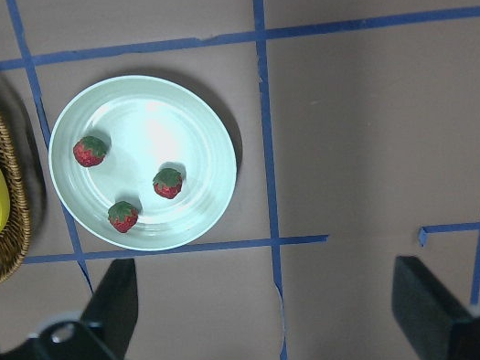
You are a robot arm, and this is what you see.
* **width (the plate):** 19.5 cm
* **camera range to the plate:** 45.1 cm
